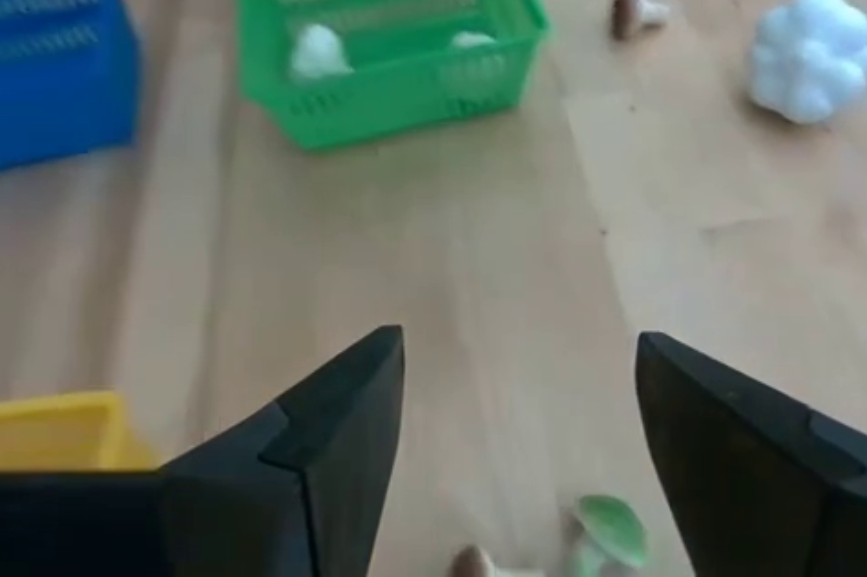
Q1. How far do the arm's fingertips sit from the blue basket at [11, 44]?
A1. 42.6 centimetres.

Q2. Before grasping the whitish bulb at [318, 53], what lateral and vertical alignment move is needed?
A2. 9.4 centimetres to the left, 4.3 centimetres up.

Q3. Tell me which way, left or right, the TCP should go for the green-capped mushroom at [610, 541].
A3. Right.

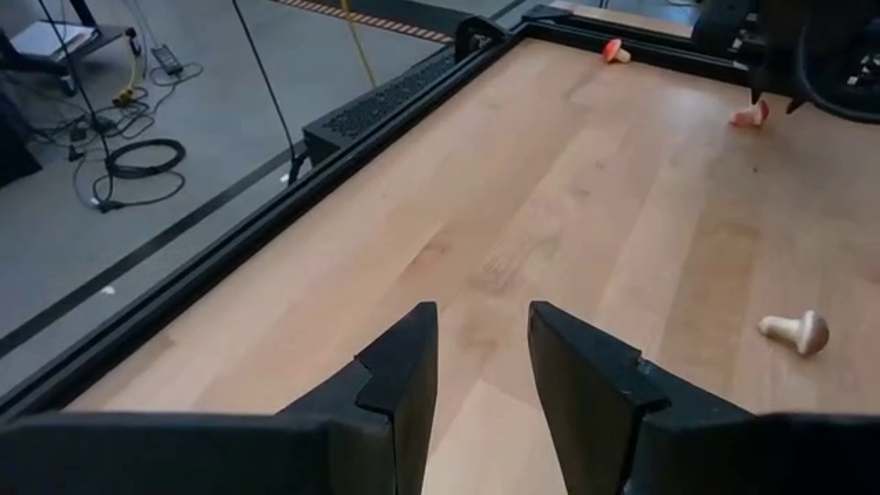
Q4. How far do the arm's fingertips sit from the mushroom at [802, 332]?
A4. 29.1 centimetres.

